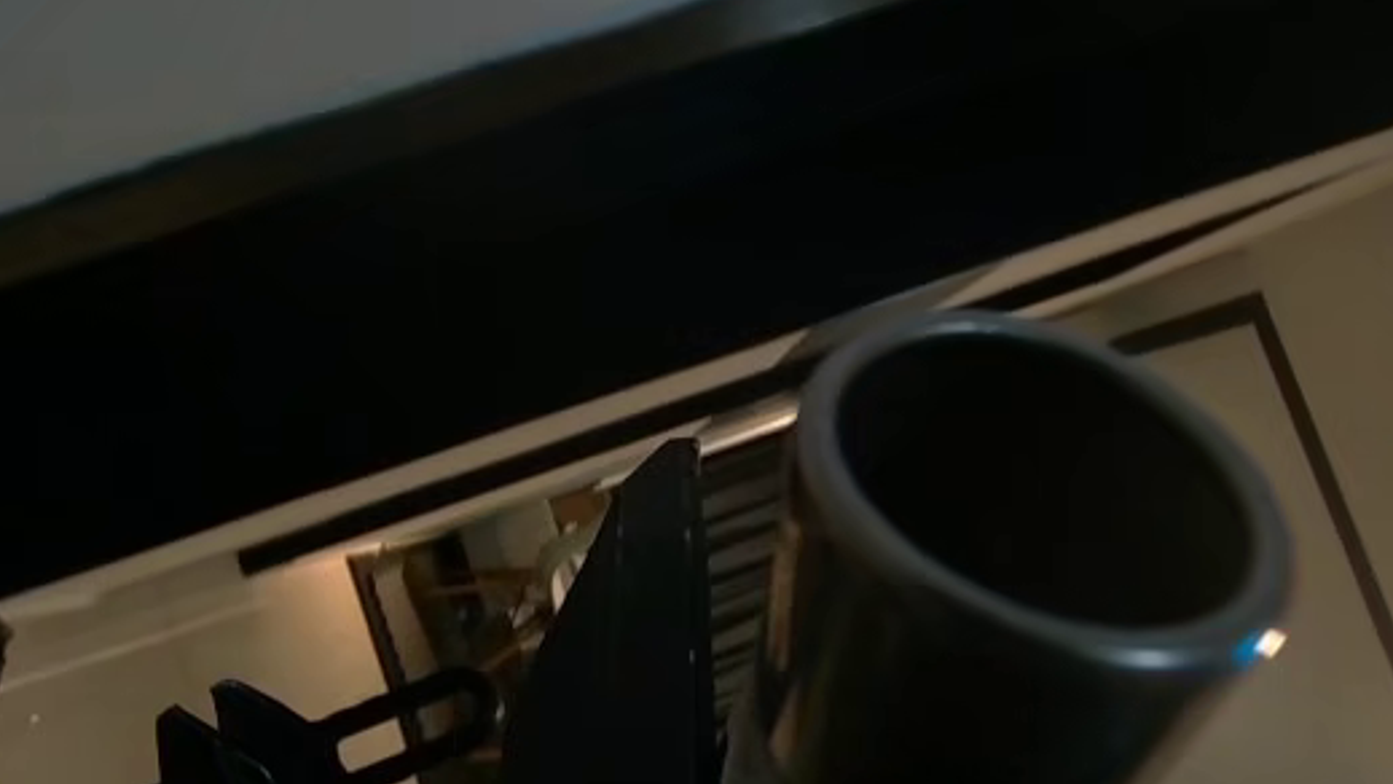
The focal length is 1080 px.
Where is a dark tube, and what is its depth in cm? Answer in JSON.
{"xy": [1034, 557], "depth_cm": 7.3}
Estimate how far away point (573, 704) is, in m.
0.072
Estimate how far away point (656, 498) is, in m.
0.089
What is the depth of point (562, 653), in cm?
7.6
